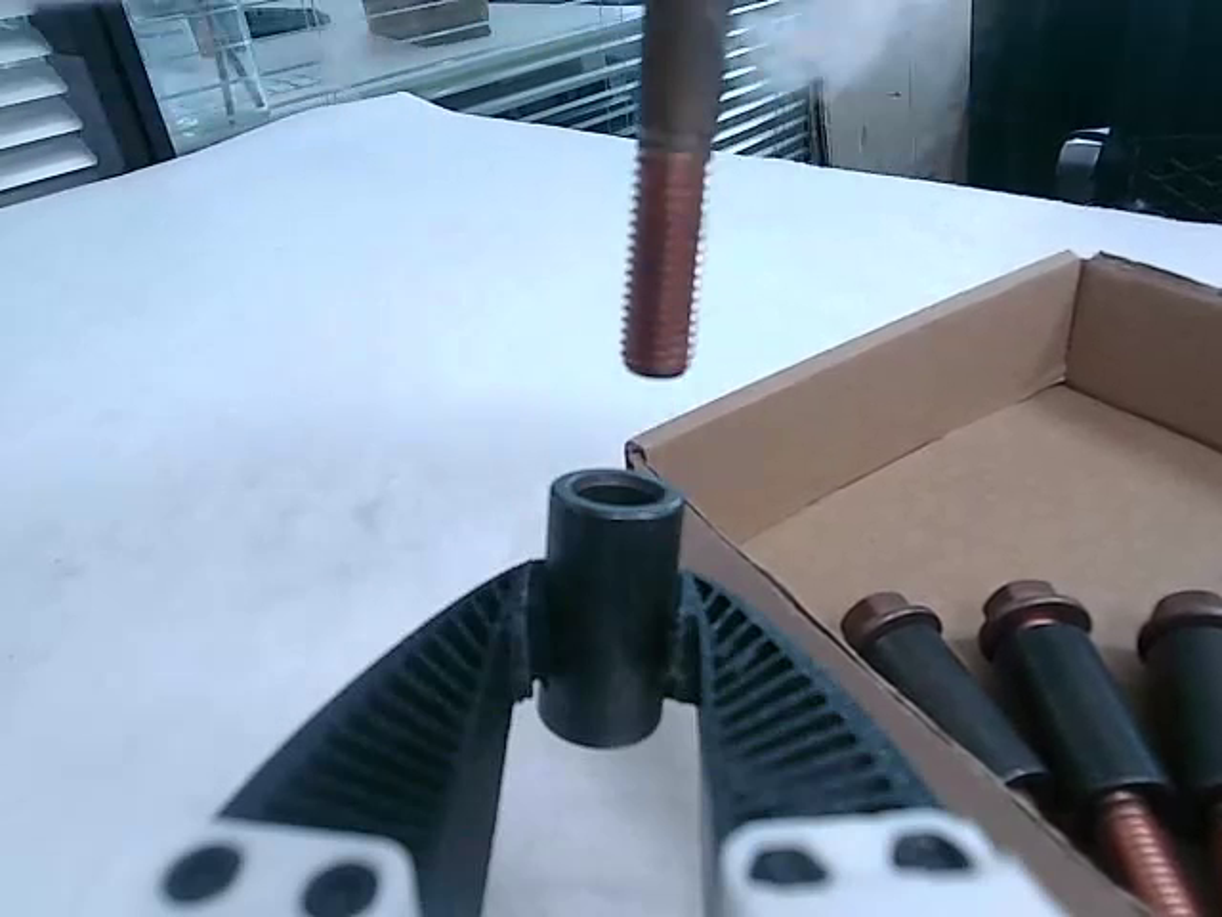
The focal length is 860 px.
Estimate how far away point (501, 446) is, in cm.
25.0
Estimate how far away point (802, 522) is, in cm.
23.0
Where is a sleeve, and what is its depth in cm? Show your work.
Position in the image: (615, 602)
Edges: (601, 748), (620, 470)
Size in pixels = sqrt((620 - 601)^2 + (748 - 470)^2) = 279 px
Physical size ≈ 4.0 cm
Depth = focal length * physical size / size in pixels = 860 * 4.0 / 279 = 12.3 cm
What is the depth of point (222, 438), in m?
0.259
